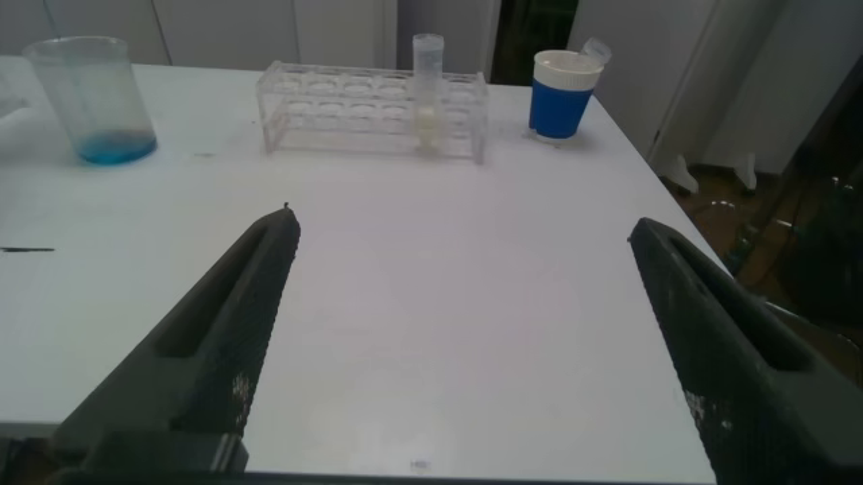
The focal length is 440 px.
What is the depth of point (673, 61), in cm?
144.6
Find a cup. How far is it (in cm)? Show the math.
Pixel: (82, 66)
Endpoints: (71, 38), (111, 163)
Apparent size = sqrt((111 - 71)**2 + (163 - 38)**2) = 131 px
Actual size ~ 12.0 cm
Depth = focal length * actual size / apparent size = 440 * 12.0 / 131 = 40.3 cm
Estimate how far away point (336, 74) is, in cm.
49.0
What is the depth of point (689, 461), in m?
0.25
